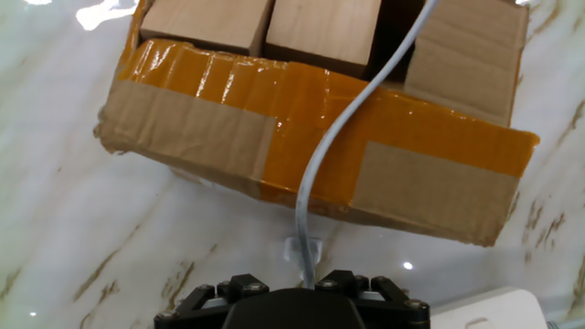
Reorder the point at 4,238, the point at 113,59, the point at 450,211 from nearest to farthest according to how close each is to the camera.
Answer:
the point at 450,211
the point at 4,238
the point at 113,59

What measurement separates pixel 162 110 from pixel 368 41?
0.396ft

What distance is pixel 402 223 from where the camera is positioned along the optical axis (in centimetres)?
20.1

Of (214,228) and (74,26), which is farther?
(74,26)

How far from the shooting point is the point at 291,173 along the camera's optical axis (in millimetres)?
201

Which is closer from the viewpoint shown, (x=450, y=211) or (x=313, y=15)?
(x=450, y=211)

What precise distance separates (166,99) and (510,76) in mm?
176

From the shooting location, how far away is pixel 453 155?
0.636 ft

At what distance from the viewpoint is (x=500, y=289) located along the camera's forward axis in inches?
12.48

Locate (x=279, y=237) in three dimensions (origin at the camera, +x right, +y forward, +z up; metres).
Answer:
(-0.014, 0.332, -0.054)

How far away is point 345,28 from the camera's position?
23.7 centimetres

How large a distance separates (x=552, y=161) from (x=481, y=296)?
134 mm

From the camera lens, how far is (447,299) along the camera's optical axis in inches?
12.84

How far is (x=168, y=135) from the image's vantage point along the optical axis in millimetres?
203

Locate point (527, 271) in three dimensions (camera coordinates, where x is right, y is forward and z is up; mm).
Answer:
(186, 332, -81)

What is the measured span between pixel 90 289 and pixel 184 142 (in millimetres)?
189

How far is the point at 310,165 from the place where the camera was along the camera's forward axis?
0.19 metres

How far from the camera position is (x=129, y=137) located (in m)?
0.20

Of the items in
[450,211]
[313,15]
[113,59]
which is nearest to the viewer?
[450,211]

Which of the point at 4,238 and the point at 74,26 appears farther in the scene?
the point at 74,26

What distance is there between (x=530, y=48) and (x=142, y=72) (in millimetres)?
336

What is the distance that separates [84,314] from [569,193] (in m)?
0.40

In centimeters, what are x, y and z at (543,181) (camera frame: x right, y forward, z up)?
(20.7, 34.8, -0.9)
